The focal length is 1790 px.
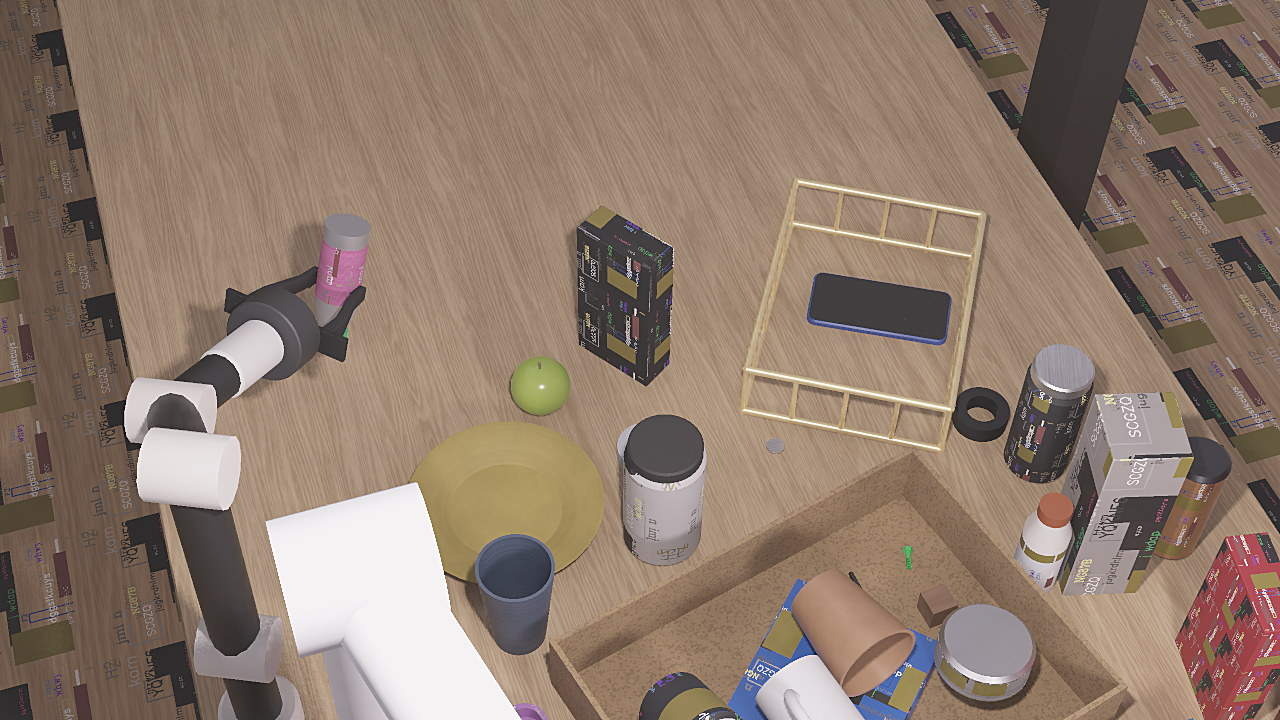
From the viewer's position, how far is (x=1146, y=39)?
361.2 cm

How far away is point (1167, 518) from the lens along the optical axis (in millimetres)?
1583

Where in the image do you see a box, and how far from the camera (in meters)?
[624,294], 1.742 meters

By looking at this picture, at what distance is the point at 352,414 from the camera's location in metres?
1.799

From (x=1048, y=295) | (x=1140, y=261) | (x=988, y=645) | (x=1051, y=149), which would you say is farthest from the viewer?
(x=1140, y=261)

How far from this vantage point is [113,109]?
2.072 m

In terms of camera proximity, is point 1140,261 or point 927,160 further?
point 1140,261

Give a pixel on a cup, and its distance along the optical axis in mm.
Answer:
[851, 631], 1523 mm

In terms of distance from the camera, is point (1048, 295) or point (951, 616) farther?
point (1048, 295)

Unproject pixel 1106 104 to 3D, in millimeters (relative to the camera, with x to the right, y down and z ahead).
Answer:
(684, -375, 2622)

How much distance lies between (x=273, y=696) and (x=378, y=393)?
390 mm

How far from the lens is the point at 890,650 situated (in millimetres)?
1577

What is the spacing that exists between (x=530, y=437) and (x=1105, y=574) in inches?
22.18

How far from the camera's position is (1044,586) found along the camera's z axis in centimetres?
166.2

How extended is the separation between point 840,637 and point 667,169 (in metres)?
0.687

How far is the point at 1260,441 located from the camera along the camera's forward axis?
2979 millimetres

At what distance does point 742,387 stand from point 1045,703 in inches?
16.53

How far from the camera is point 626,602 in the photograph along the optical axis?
5.181ft

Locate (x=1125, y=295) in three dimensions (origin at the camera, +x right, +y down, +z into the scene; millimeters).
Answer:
(863, -115, 3178)
